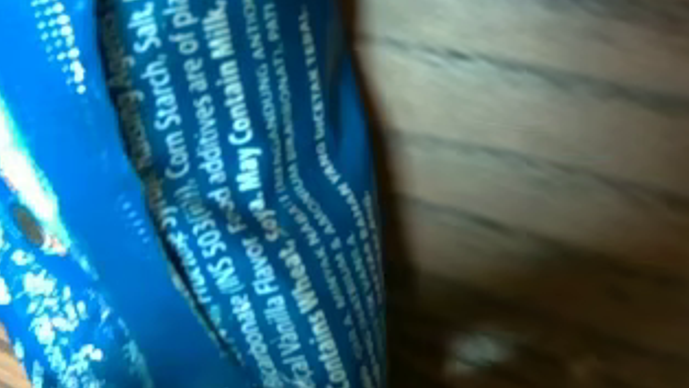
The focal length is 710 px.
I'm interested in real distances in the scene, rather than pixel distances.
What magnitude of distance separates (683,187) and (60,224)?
2.48 inches

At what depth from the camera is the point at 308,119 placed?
0.075 meters

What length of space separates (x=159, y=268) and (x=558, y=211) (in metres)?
0.043

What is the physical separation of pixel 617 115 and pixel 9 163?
6.1 cm

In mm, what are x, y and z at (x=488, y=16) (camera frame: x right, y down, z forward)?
(14, -18, 75)

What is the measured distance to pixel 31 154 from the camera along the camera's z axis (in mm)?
69

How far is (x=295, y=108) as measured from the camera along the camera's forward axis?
7.4cm

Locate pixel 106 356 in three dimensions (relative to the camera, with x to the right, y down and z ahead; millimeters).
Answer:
(-27, 18, 76)

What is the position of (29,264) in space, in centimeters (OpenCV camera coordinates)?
(-3.5, 0.8, 7.5)

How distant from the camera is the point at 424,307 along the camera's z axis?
0.088 m

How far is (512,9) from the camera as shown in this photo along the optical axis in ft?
0.245

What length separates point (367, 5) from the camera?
79 mm

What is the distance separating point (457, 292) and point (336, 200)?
0.020 meters

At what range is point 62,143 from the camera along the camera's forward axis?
0.068 metres

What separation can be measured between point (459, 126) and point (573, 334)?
2.7cm

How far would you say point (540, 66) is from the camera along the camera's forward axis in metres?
0.076

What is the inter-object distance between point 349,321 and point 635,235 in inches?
1.21

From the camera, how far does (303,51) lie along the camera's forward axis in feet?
0.242
